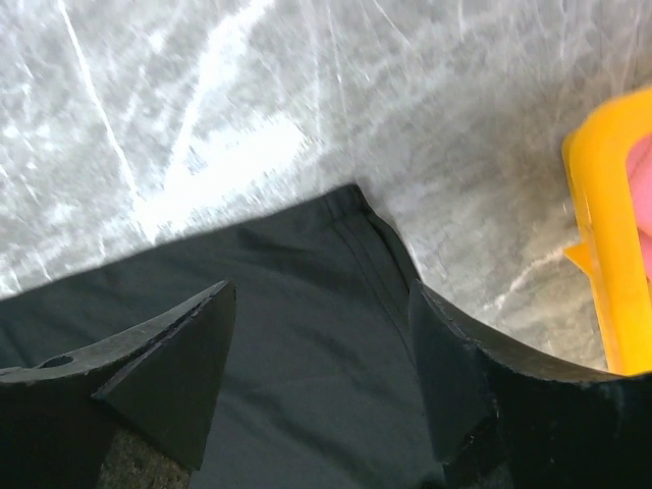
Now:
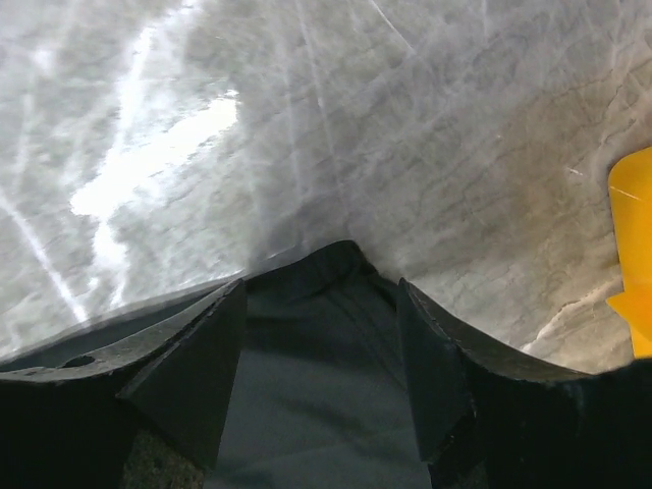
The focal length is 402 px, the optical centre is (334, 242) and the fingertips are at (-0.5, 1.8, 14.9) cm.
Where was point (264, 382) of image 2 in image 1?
[279, 305]
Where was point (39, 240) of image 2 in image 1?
[132, 172]
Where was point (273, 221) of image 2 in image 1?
[299, 168]
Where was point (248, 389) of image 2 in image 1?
[266, 311]
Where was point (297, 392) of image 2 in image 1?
[306, 318]
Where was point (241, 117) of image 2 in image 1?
[282, 86]
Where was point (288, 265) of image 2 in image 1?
[306, 202]
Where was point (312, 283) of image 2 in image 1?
[322, 218]
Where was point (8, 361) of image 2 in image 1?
[94, 268]
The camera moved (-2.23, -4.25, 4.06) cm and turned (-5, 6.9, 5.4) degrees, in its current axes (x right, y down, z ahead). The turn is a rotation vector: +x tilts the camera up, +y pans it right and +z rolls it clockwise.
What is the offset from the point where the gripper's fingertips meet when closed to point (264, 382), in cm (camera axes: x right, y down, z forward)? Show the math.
Match in image 1: (279, 305)
Lens distortion: small
With the camera's turn undone = (279, 305) rotated by (5, -6.9, -5.4) degrees = (234, 278)
Disparity in y = 278 - 382 = -104 px
Pixels from centre = 278 - 242 = 36 px
Depth = (focal length * move down - pixels from centre * move ahead) / disparity = (402 * (-4.25) - 36 * 4.06) / (-104) = (-1708.5 - 146.16) / (-104) = -1854.66 / (-104) = 17.8 cm
Right of the camera = (x - centre x) * depth / focal length = (264 - 334) * 17.8 / 402 = -3.1 cm
Down from the camera = (y - centre y) * depth / focal length = (382 - 242) * 17.8 / 402 = 6.2 cm
From the fingertips = (right, down, depth) - fingertips = (-3.1, 6.2, 17.8) - (-0.5, 1.8, 14.9) = (-2.6, 4.4, 2.9) cm
Would the fingertips close on that exact spot? no
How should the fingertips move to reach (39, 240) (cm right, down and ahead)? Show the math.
Match in image 1: (132, 172)
Lens distortion: small
With the camera's turn undone = (132, 172) rotated by (5, -6.9, -5.4) degrees = (55, 152)
Disparity in y = 152 - 240 = -88 px
Pixels from centre = 152 - 242 = -90 px
Depth = (focal length * move down - pixels from centre * move ahead) / disparity = (402 * (-4.25) - (-90) * 4.06) / (-88) = (-1708.5 - (-365.4)) / (-88) = -1343.1 / (-88) = 15.3 cm
Right of the camera = (x - centre x) * depth / focal length = (39 - 334) * 15.3 / 402 = -11.2 cm
Down from the camera = (y - centre y) * depth / focal length = (240 - 242) * 15.3 / 402 = -0.1 cm
From the fingertips = (right, down, depth) - fingertips = (-11.2, -0.1, 15.3) - (-0.5, 1.8, 14.9) = (-10.7, -1.9, 0.4) cm
Would the fingertips close on that exact spot? no
